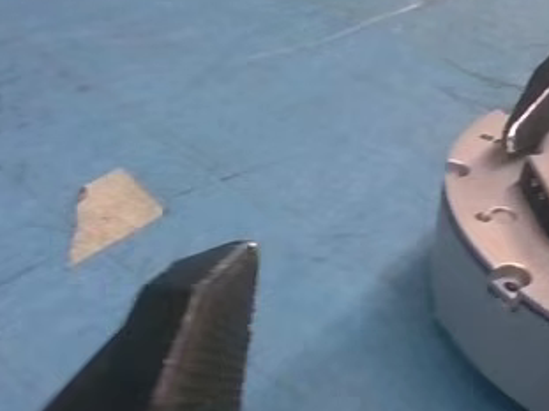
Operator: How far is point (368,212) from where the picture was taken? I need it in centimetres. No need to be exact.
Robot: About 19 centimetres from the camera.
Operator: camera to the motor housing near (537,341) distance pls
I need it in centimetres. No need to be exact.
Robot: The depth is 12 centimetres.
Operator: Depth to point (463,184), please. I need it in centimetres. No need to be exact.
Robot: It's 15 centimetres away.
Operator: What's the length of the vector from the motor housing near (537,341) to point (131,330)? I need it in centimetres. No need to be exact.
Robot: The distance is about 8 centimetres.
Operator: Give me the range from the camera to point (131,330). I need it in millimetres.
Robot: 79 millimetres, roughly.
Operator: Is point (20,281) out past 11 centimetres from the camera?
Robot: Yes.
